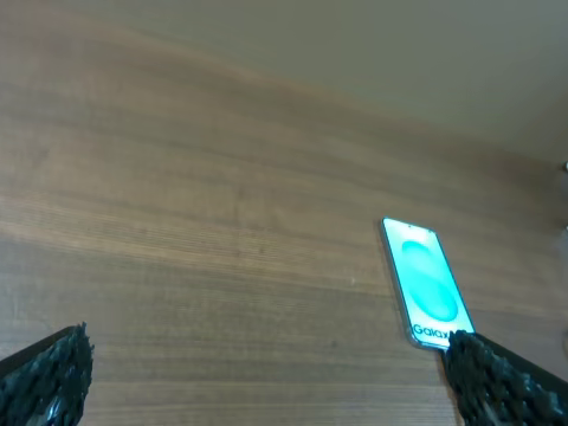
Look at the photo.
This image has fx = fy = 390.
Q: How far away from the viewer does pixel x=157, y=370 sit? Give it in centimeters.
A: Somewhere near 22.7 centimeters.
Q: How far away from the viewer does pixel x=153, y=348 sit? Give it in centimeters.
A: Somewhere near 23.5 centimeters.
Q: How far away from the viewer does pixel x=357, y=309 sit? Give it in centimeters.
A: Somewhere near 32.1 centimeters.
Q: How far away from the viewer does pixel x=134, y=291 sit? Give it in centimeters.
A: Somewhere near 25.7 centimeters.
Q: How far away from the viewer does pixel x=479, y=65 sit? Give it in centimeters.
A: Somewhere near 62.4 centimeters.
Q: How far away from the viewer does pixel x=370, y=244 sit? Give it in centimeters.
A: Somewhere near 38.9 centimeters.
